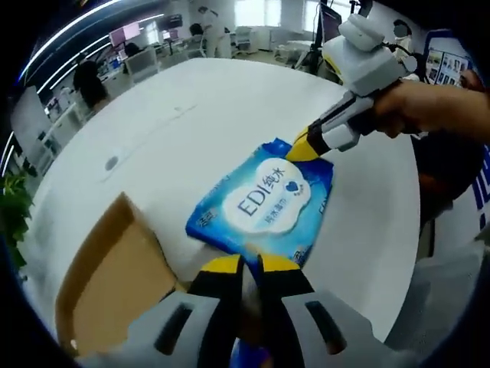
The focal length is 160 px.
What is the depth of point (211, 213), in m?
0.161
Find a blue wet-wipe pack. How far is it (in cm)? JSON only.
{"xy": [264, 208], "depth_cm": 16.3}
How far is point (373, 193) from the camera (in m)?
0.212
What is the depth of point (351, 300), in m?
0.130
